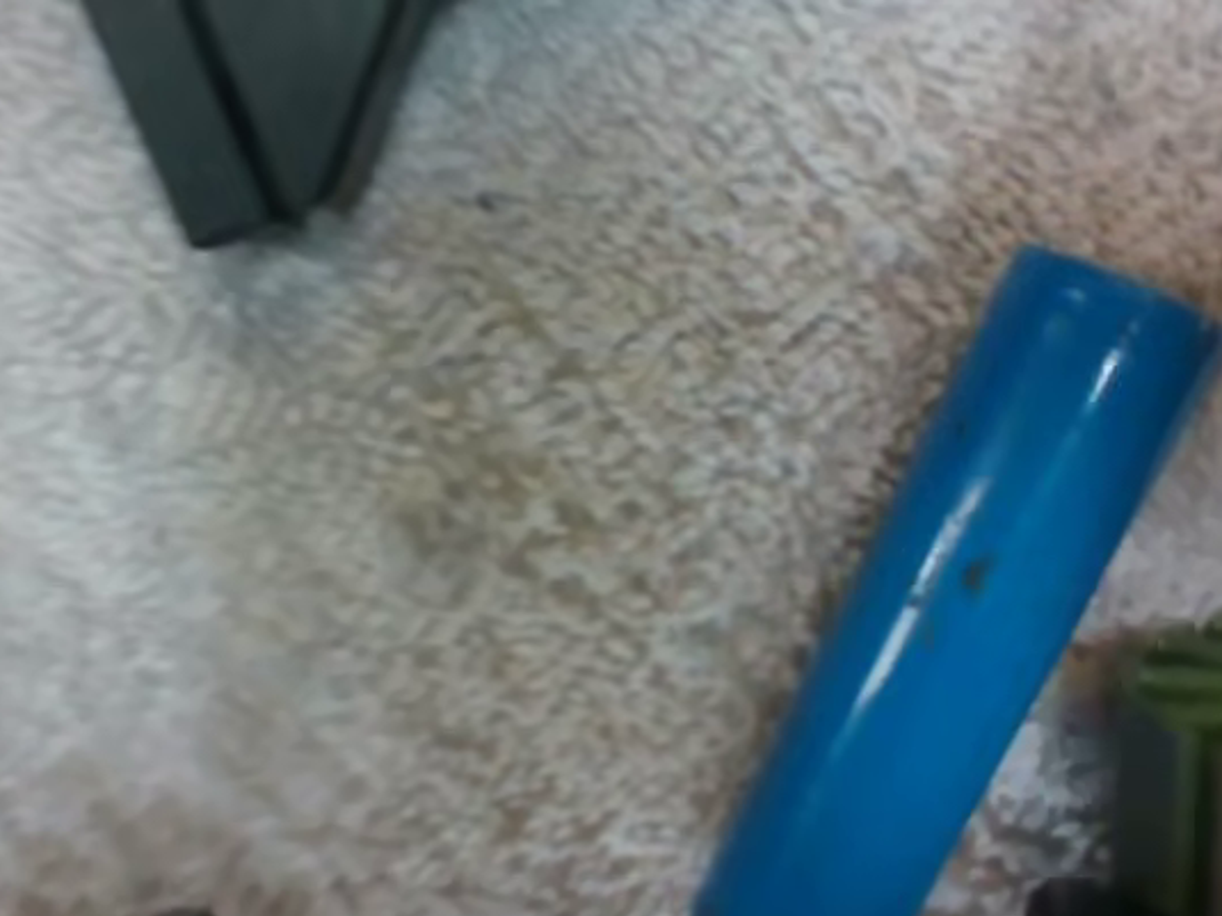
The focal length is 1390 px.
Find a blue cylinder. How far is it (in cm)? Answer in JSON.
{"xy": [1076, 387], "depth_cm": 10.6}
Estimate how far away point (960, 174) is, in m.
0.117
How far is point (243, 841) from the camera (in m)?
0.134
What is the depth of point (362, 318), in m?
0.121
